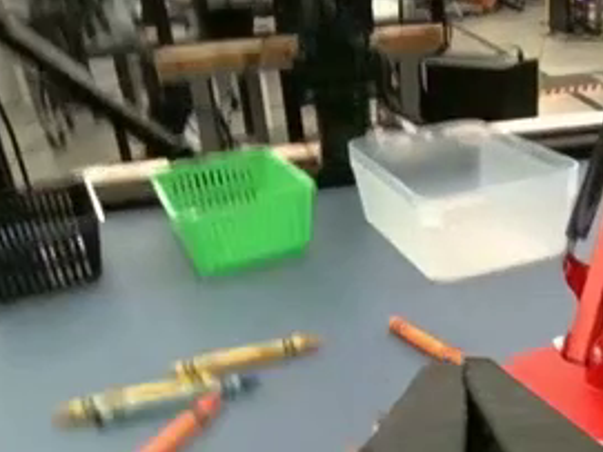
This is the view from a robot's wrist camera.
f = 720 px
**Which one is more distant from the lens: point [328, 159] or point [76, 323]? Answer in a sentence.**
Point [328, 159] is farther.

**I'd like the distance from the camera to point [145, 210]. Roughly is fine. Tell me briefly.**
Roughly 74 cm.

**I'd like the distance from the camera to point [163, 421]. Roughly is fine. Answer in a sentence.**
I'd say 38 cm.

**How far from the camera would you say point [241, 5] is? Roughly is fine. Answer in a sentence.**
I'd say 58 cm.

